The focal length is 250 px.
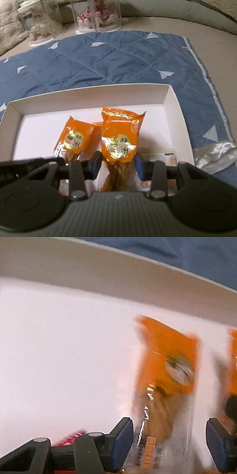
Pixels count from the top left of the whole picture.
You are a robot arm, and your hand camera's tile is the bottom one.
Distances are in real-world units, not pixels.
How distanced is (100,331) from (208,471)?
0.153 metres

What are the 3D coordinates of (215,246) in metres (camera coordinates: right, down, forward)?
(0.139, -0.169, 0.339)

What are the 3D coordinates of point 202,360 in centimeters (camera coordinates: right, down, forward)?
(8.5, 0.5, 24.7)

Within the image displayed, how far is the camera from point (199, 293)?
9.03 inches

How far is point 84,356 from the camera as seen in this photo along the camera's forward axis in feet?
0.653

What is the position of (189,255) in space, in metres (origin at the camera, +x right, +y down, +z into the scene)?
(0.087, -0.132, 0.303)

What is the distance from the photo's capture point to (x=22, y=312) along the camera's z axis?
190mm

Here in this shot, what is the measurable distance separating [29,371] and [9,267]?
3.28 inches

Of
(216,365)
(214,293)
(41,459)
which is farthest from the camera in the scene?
(216,365)

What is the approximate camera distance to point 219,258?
333 millimetres

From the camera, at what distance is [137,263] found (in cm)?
19.5

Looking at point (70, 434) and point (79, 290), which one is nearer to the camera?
point (70, 434)

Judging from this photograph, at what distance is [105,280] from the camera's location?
20.9cm

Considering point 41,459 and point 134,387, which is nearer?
point 41,459

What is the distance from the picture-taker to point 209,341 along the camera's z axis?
260 mm

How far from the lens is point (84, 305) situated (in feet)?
0.699

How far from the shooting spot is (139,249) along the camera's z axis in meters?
0.267

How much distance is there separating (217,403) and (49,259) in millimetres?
203

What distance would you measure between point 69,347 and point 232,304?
17.2 cm

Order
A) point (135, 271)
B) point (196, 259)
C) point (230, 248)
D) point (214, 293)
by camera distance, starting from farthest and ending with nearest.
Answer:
point (230, 248)
point (196, 259)
point (214, 293)
point (135, 271)

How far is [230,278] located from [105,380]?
9.89 inches

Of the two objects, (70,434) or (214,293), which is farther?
(214,293)

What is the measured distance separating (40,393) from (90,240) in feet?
0.528
